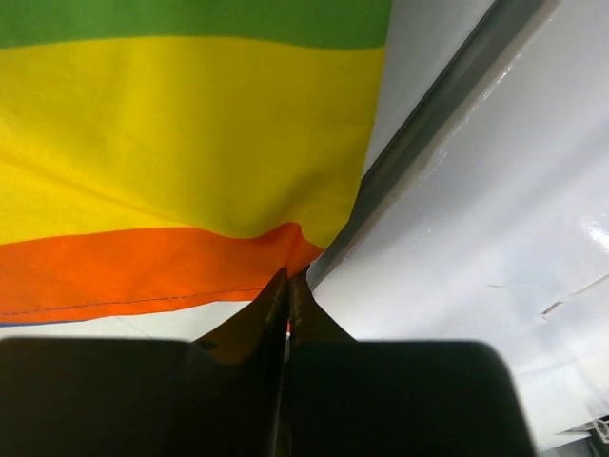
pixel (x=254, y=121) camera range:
0.104 m
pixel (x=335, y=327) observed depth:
0.088 m
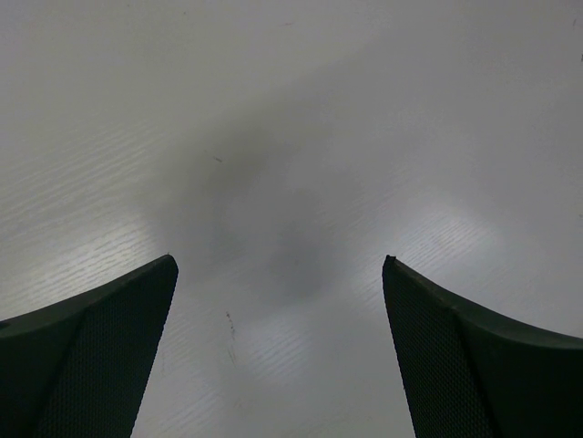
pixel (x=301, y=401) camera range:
0.300 m
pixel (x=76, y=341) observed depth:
0.080 m
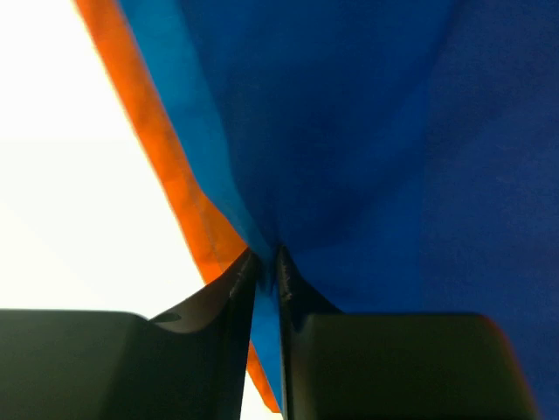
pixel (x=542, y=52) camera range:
0.101 m
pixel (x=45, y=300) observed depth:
0.172 m
